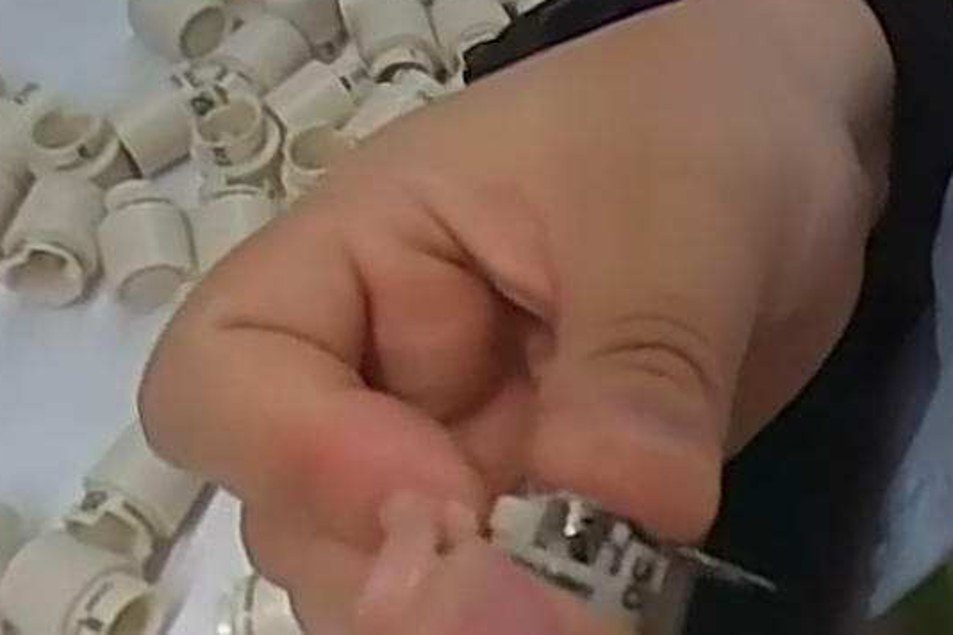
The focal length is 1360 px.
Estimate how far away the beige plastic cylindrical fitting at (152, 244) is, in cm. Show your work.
Opposite edges: (145, 181), (145, 309)
True size ~ 3.1 cm
Size in pixels = 309 - 181 = 128 px
Distance from the camera = focal length * true size / size in pixels = 1360 * 3.1 / 128 = 32.9 cm
